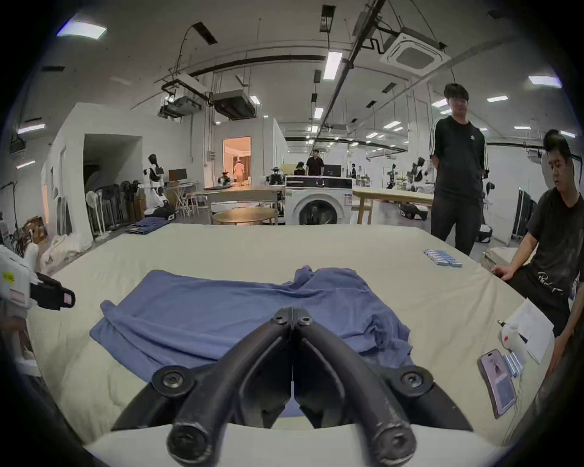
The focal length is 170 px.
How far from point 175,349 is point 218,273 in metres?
0.279

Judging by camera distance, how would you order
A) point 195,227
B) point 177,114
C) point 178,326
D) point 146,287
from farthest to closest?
point 177,114 → point 195,227 → point 146,287 → point 178,326

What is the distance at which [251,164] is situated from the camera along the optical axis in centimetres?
591.5

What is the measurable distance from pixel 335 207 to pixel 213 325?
134.6cm

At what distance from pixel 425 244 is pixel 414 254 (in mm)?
198

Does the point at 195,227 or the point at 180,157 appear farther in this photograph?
the point at 180,157

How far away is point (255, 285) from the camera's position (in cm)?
41.0

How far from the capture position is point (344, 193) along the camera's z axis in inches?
55.21

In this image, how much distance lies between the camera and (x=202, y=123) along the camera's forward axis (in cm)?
472.6

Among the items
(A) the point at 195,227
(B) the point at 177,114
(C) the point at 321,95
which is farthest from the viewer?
(C) the point at 321,95

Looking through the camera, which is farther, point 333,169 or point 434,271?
point 333,169

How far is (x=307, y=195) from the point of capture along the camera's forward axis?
1426mm

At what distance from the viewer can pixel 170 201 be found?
153.73 inches

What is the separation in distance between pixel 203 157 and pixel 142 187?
2.981 meters

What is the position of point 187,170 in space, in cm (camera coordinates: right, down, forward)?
(-374.5, -228.3, 521.5)

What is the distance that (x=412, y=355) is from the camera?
0.684ft

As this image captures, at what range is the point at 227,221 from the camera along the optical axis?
63.59 inches

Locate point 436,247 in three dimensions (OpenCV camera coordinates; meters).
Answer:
(0.709, 0.068, 0.655)

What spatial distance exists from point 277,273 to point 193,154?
20.981 ft

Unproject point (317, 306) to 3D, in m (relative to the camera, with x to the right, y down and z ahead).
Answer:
(0.054, 0.156, 0.346)

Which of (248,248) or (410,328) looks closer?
(410,328)

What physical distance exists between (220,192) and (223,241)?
0.954 metres

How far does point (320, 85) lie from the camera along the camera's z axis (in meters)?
5.655
